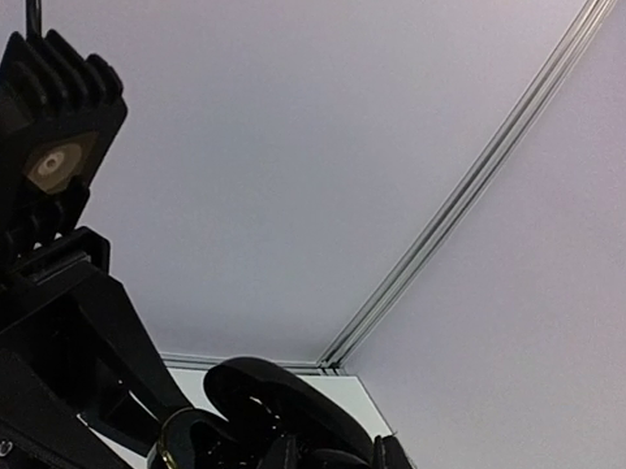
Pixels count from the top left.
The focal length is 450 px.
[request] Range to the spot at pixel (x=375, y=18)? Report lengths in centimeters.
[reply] The camera is 47.9 cm from the spot at pixel (x=375, y=18).
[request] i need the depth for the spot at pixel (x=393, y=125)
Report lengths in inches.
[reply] Depth: 23.3 in.
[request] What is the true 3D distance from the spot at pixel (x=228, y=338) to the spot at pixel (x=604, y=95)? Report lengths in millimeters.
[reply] Roughly 732 mm.
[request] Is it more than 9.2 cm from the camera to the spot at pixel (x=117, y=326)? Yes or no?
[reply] Yes.
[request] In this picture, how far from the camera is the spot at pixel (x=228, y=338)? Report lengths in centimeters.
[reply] Approximately 71.7 cm.
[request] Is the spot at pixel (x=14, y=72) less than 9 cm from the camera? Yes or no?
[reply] Yes.
